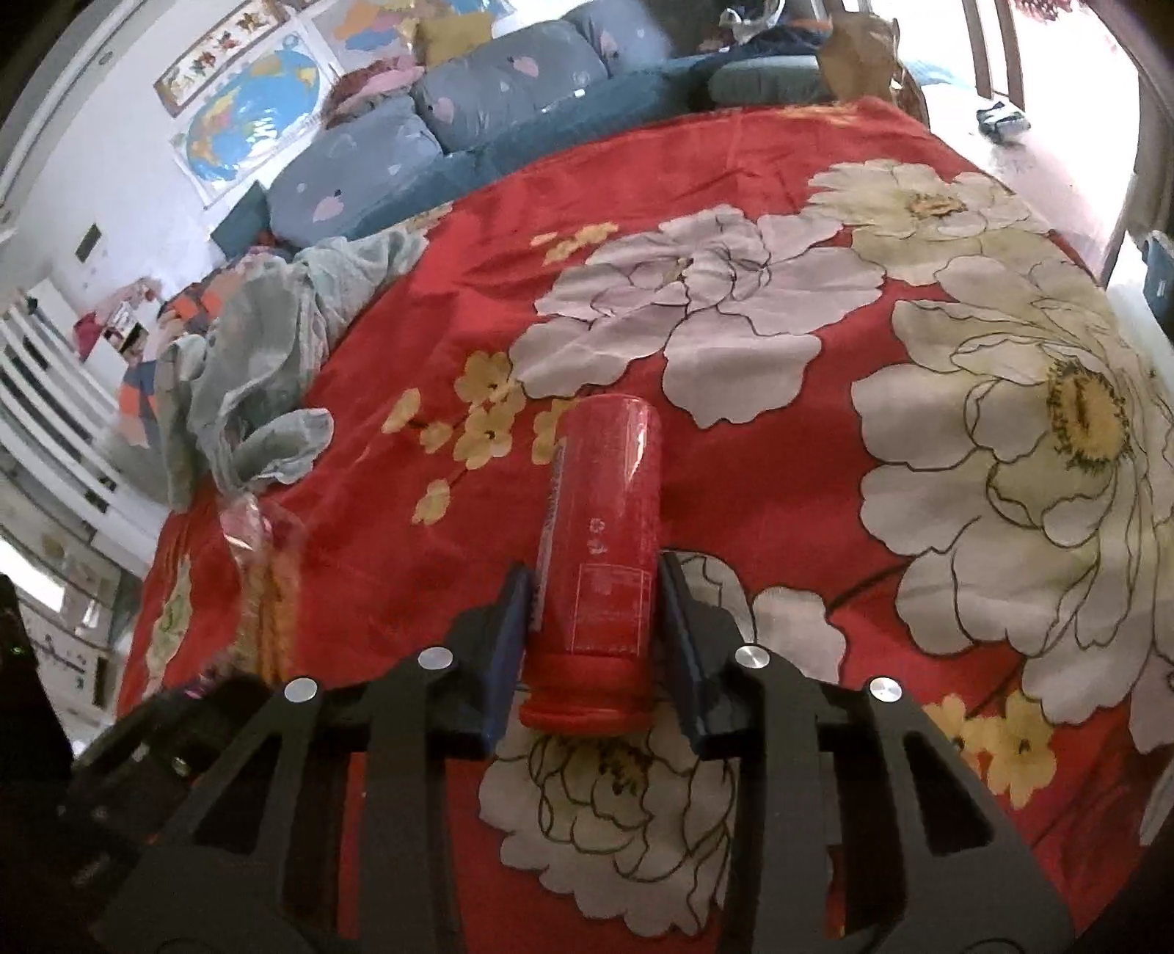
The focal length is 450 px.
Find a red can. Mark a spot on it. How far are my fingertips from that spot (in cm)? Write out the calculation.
Where the fingertips would meet: at (591, 591), depth ≈ 12.9 cm
Red can: at (588, 667), depth ≈ 9.8 cm
Forward = object depth - fingertip depth = 9.8 - 12.9 = -3.1 cm
Right of the fingertips ≈ -0.1 cm
Down from the fingertips ≈ 1.0 cm
Straight-line distance = √(forward² + right² + down²) = √((-3.1)² + (-0.1)² + 1.0²) = 3.3 cm
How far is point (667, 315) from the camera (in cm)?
17.7
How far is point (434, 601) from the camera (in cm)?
14.9
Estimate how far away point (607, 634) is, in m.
0.100
